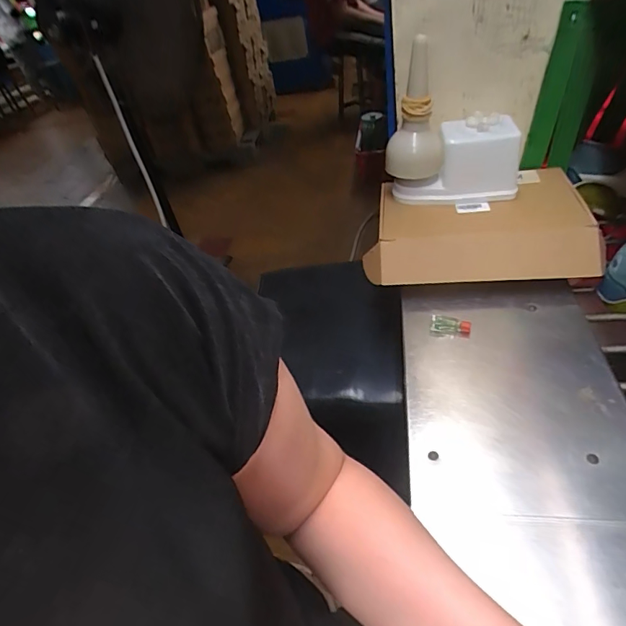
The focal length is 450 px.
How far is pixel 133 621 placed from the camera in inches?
6.07

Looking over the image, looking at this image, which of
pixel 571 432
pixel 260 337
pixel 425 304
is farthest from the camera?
pixel 425 304

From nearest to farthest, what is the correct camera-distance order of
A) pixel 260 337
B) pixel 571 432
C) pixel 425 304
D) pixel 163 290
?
pixel 163 290
pixel 260 337
pixel 571 432
pixel 425 304

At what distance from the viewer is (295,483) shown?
28.7cm

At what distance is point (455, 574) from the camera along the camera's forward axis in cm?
29.5

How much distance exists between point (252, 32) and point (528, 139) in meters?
1.961

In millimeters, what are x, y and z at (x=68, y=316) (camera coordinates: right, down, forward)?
(-91, 1, 166)

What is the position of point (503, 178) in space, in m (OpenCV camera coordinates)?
(0.291, -0.205, 0.681)

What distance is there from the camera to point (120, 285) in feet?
0.581

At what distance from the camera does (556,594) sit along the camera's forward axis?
36.6cm

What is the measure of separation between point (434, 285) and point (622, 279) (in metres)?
0.254

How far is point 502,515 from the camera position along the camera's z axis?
0.422 meters

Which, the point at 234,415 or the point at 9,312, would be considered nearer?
the point at 9,312

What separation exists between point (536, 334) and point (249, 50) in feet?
7.510

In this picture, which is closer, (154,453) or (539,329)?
(154,453)

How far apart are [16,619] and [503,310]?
636 millimetres

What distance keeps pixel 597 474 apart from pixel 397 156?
51.3 cm

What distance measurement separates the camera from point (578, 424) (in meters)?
0.479

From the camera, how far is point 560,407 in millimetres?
496

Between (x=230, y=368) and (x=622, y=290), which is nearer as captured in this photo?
(x=230, y=368)

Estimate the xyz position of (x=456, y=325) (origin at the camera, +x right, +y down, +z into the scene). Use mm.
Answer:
(194, 17, 602)

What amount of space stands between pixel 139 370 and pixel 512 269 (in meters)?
0.573

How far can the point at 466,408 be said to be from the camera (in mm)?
512
